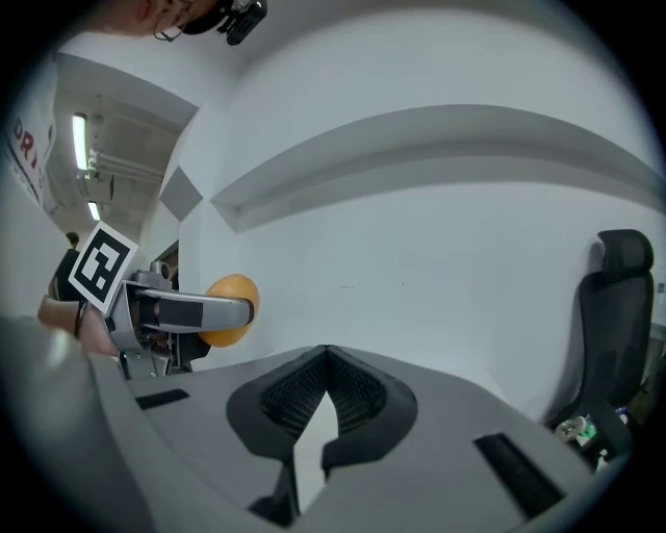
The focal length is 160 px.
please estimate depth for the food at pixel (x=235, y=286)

Around 13.6 cm

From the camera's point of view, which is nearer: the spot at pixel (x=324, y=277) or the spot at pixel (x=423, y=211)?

The spot at pixel (x=423, y=211)

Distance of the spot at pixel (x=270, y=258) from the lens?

Around 64.1 cm

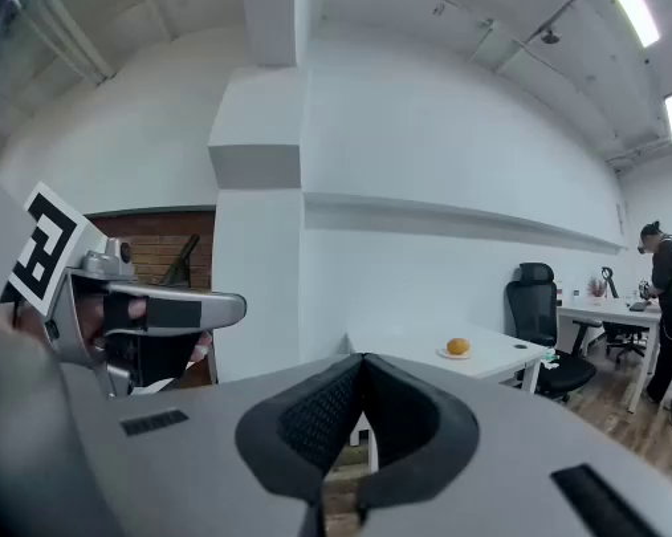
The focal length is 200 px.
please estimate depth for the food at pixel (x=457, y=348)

Around 67.8 cm

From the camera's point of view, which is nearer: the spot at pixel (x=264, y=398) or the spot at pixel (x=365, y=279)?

The spot at pixel (x=264, y=398)

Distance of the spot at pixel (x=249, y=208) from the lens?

Around 88.1 cm

